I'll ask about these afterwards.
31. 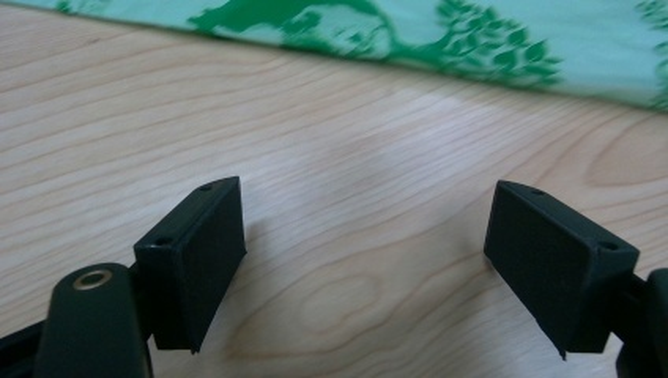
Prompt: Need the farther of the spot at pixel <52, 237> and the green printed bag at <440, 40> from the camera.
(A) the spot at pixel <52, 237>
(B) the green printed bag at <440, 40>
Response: B

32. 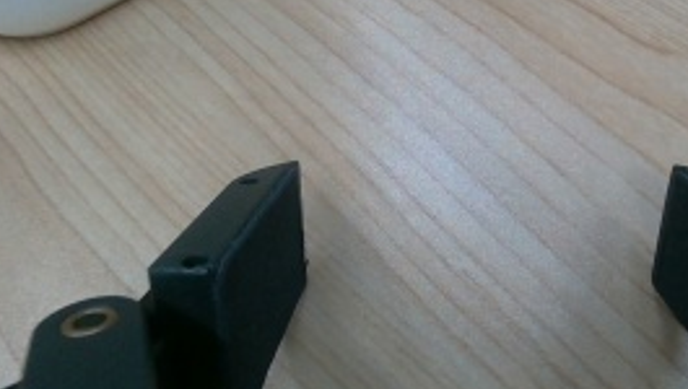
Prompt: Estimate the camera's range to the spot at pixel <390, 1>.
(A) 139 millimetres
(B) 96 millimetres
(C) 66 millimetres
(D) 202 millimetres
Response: A

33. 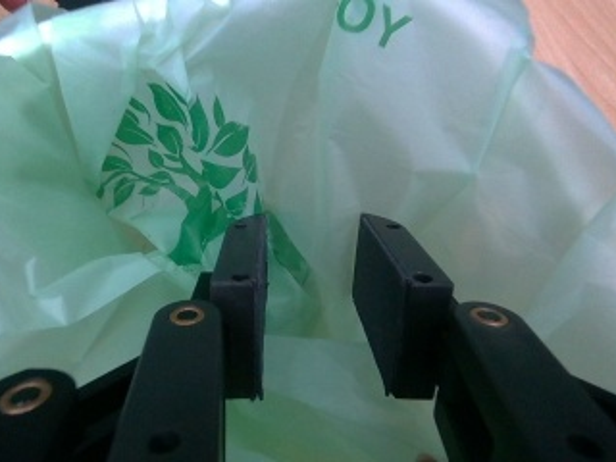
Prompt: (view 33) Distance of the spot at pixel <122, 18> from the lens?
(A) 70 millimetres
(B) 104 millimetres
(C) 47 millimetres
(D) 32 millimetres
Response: A

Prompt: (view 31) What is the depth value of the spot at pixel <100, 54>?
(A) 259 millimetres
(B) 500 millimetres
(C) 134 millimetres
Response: C

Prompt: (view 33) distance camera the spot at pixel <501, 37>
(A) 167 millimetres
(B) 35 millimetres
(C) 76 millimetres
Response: C

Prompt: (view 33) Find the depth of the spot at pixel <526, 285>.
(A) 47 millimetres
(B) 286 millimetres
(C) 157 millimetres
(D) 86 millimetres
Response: D

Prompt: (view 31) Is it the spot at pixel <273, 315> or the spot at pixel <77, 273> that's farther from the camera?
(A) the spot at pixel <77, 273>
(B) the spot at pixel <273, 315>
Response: B

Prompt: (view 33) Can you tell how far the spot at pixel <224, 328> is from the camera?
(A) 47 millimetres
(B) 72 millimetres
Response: B

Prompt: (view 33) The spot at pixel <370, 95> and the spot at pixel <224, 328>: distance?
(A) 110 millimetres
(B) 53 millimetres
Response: B

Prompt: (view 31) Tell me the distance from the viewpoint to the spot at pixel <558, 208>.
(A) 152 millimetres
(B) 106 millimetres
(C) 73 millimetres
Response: C

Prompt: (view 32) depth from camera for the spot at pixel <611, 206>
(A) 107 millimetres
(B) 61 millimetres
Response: A

